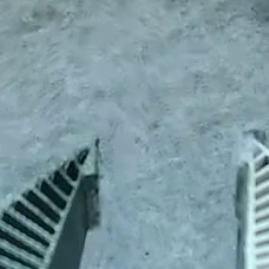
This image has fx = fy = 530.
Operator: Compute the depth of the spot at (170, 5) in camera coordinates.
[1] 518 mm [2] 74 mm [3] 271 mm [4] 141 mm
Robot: [3]
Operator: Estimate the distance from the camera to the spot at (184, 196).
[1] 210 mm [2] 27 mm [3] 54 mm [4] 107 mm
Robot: [1]
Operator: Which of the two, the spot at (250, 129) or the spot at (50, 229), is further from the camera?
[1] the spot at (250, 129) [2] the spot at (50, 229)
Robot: [1]
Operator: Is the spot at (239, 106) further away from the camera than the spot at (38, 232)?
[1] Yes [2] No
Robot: [1]
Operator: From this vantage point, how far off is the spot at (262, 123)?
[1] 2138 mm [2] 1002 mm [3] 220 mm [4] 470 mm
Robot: [3]
